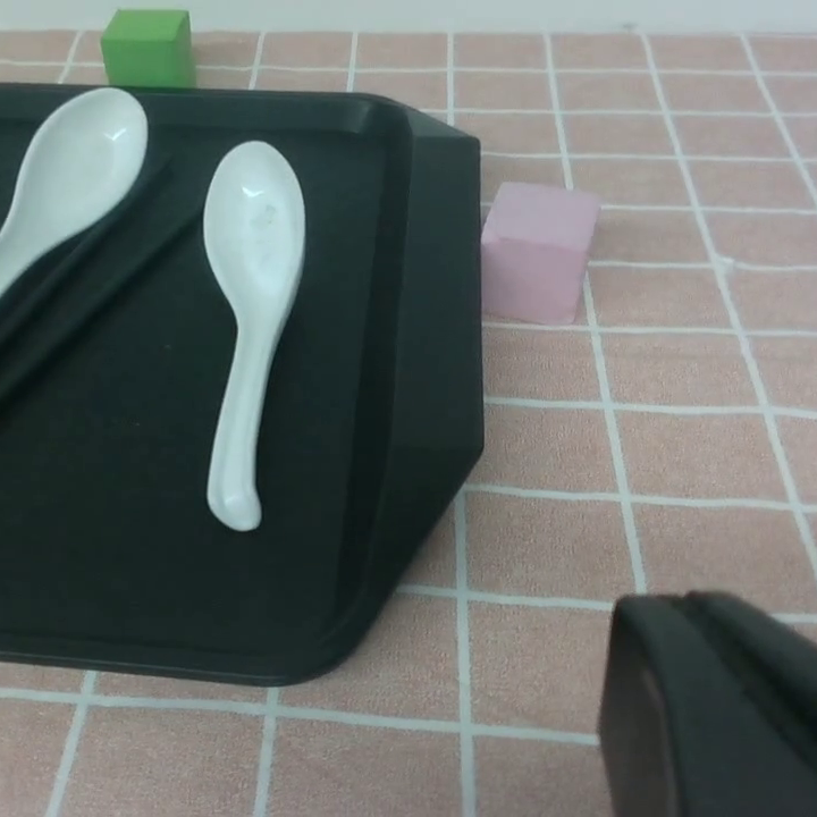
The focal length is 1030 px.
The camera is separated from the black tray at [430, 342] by 32 cm.
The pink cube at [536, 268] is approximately 4 cm in width.
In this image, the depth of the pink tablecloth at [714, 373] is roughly 35 cm.
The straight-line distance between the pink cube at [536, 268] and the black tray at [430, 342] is 6 cm.
